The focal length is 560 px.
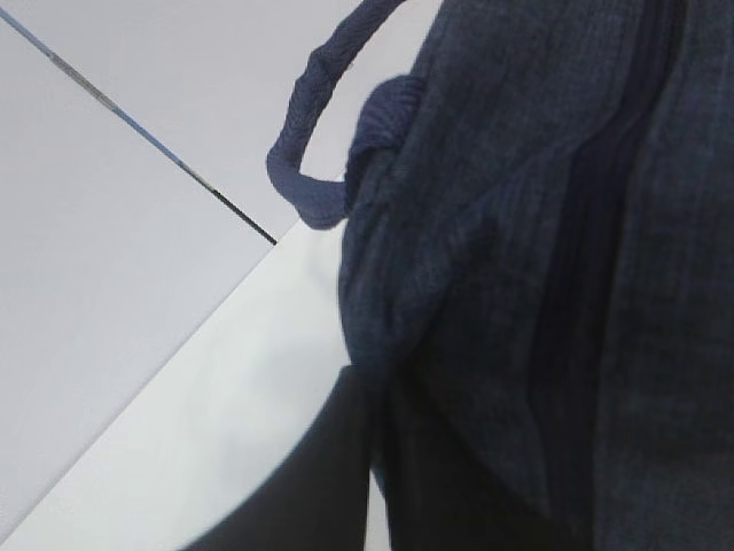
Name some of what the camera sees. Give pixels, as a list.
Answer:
- loop handle (301, 122)
- cloth (539, 230)

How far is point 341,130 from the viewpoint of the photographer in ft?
1.626

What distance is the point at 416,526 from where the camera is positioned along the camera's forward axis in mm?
66

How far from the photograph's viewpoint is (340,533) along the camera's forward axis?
6.5 centimetres

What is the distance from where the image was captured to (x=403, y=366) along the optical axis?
0.370ft

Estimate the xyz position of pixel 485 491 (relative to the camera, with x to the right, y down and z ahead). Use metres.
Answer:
(0.015, 0.031, 0.074)

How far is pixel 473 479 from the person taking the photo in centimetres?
7.7

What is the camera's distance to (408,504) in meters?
0.072

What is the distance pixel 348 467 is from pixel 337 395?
2.4 centimetres

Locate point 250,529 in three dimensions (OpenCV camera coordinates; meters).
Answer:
(-0.014, 0.031, 0.065)

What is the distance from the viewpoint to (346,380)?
110mm

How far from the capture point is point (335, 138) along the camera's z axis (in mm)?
496
